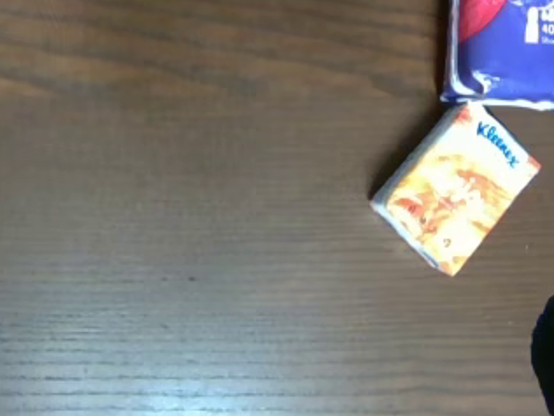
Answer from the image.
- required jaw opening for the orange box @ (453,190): 7.5 centimetres
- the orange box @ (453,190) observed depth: 28.4 centimetres
